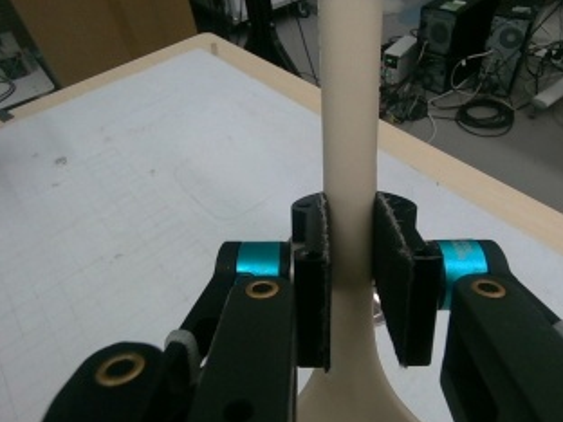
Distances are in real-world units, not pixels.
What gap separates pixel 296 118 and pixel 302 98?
57mm

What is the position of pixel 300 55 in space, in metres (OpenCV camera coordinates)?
(0.106, -0.845, 2.119)

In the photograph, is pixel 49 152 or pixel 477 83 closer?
pixel 49 152

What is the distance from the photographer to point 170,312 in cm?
39.8

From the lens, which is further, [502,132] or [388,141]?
[502,132]

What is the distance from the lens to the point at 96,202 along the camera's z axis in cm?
52.7

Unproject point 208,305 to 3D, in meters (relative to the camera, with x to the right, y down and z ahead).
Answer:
(-0.014, 0.018, 0.077)

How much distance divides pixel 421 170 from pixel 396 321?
0.438 metres

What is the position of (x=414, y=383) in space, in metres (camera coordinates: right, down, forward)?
(0.110, 0.143, 0.316)

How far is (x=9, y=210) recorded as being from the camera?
1.780ft

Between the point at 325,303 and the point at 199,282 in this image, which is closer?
the point at 325,303

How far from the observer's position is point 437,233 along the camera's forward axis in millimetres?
414

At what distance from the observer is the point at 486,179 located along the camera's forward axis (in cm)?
45.8

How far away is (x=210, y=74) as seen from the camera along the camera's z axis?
0.731 m

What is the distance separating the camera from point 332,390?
0.433 feet

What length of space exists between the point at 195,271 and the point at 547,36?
2.196 m

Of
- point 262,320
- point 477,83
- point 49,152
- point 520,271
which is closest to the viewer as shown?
point 262,320

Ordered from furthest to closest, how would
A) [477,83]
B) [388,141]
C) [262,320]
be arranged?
[477,83] → [388,141] → [262,320]

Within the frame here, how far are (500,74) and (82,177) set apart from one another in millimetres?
1624

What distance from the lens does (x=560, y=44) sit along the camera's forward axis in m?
1.691

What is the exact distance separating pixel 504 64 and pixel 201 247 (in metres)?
1.593

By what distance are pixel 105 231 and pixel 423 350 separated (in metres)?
0.474

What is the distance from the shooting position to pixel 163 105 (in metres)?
0.675
